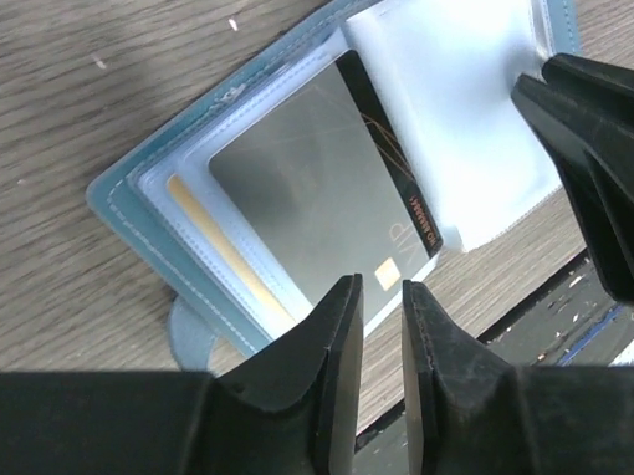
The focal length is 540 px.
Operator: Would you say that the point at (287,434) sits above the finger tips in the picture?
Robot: No.
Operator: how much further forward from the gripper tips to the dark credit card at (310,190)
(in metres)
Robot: 0.027 m forward.
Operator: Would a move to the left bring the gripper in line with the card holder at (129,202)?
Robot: Yes
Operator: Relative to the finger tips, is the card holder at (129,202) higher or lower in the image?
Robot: The card holder at (129,202) is higher in the image.
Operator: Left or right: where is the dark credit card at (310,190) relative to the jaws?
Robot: The dark credit card at (310,190)? left.
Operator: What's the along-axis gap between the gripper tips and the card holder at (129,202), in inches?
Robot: 0.4 in ahead.
